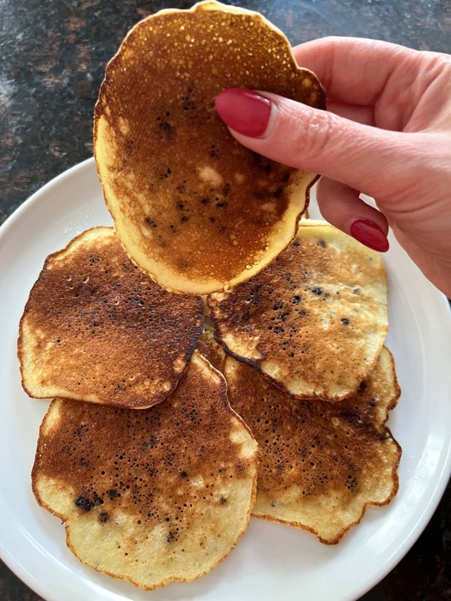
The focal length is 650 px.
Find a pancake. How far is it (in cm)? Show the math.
Position in the image: (149, 481)
Endpoints: (35, 496), (255, 465)
Apparent size = √((255 − 35)² + (496 − 465)²) = 222 px
True size ≈ 9.3 cm
Depth = focal length × true size ÷ apparent size = 650 × 9.3 ÷ 222 = 27.2 cm
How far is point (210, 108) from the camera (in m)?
0.222
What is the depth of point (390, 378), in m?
0.288
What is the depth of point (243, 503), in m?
0.267
